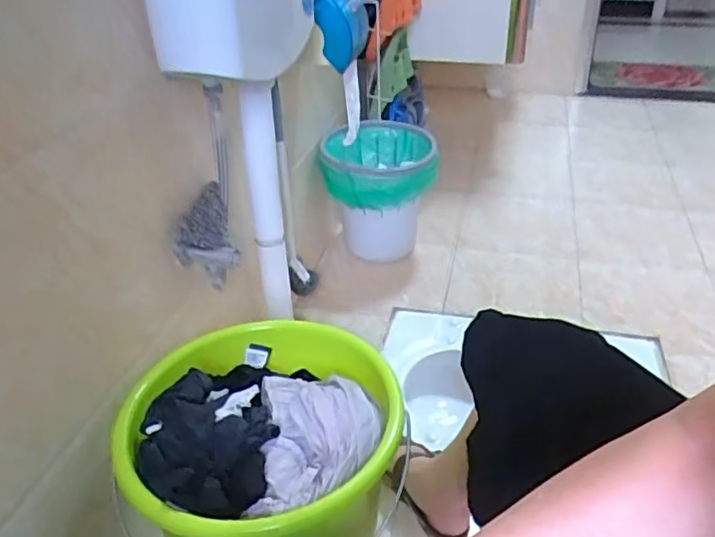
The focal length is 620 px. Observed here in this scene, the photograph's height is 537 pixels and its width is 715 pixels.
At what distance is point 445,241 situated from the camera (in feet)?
5.053

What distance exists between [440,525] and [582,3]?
2.166 m

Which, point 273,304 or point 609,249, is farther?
point 609,249

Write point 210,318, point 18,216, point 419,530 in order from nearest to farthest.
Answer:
point 18,216, point 419,530, point 210,318

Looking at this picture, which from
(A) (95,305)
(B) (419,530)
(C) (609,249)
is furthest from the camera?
(C) (609,249)

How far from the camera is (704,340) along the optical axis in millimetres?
1223

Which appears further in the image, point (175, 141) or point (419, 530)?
point (419, 530)

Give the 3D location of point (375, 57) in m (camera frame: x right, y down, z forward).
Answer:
(0.041, -0.476, 1.389)

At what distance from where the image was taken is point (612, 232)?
155.4 centimetres

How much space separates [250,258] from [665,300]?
890 mm

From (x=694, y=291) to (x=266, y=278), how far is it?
3.079ft

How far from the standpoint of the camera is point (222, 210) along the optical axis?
877 millimetres

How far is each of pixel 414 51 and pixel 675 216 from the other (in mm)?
804

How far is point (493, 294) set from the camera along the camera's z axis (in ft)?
4.639

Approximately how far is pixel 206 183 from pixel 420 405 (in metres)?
0.605

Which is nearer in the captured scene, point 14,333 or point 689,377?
point 14,333

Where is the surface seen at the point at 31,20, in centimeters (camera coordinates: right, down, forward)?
(-28.8, -21.9, 56.3)

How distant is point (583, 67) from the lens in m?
2.509

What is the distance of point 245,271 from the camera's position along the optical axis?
99.6 centimetres

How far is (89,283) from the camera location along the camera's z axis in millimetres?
682

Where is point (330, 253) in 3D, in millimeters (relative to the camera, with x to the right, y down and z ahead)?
(-60, -35, 1413)

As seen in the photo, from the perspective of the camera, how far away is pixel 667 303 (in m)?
1.284

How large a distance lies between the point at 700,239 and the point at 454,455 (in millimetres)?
1029
